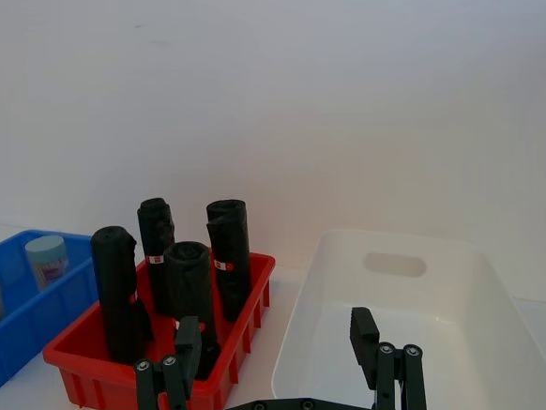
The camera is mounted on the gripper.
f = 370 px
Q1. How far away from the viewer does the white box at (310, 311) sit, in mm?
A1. 415 millimetres

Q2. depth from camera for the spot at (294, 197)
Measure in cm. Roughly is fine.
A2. 57 centimetres

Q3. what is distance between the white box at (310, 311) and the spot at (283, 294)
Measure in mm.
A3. 140 millimetres

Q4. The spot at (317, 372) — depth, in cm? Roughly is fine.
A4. 41 centimetres

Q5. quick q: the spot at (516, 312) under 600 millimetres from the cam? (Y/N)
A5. Y

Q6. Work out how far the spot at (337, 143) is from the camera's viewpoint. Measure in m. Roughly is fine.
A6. 0.52 metres

